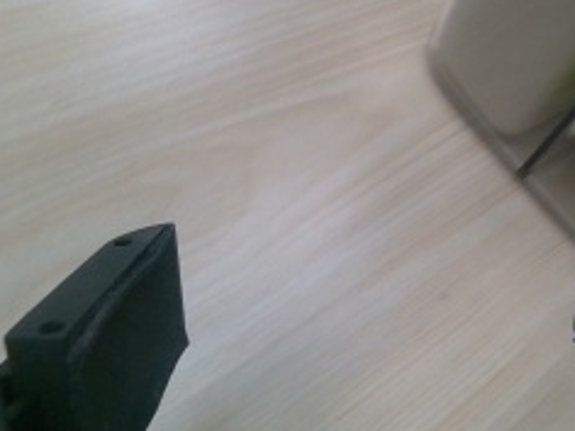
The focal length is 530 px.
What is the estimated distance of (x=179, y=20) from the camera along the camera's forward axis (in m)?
0.213

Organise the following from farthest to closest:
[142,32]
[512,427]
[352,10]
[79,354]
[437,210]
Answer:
[352,10]
[142,32]
[437,210]
[512,427]
[79,354]

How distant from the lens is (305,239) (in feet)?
0.568

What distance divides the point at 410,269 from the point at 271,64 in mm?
96

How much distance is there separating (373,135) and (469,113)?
39mm

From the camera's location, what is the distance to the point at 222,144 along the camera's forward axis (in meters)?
0.187

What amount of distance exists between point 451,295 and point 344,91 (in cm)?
8.9

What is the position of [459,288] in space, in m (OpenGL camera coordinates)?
(0.057, -0.024, -0.171)

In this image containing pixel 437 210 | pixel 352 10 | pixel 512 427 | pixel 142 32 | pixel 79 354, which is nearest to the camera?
pixel 79 354

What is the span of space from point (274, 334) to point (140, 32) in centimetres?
12.8

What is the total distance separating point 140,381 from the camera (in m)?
0.082

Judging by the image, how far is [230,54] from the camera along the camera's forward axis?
208 millimetres

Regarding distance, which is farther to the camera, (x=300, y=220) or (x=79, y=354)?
(x=300, y=220)

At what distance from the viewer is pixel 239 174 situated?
18.2 cm

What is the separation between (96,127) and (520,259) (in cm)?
15.2

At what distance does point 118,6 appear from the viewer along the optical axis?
0.698 ft

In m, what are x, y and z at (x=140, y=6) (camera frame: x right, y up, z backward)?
(-0.058, 0.083, -0.214)

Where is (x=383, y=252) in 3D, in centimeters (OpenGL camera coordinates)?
(3.2, -1.2, -17.4)

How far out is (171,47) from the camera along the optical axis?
0.206 meters

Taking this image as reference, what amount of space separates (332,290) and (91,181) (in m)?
0.085

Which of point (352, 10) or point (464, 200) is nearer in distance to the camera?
point (464, 200)

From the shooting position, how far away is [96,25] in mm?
207

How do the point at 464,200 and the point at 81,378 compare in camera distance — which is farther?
the point at 464,200
